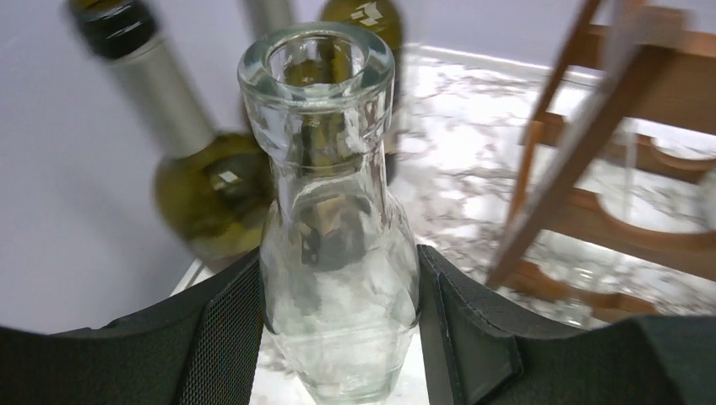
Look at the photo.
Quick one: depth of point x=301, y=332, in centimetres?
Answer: That's 11.3 cm.
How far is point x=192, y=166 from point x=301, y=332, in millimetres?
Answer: Around 114 mm, point to point.
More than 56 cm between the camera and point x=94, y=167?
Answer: Nope.
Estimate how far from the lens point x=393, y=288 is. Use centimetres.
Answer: 11.2 cm, roughly.
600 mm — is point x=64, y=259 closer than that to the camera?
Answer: Yep.
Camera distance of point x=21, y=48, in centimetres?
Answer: I'd say 22.5 cm.
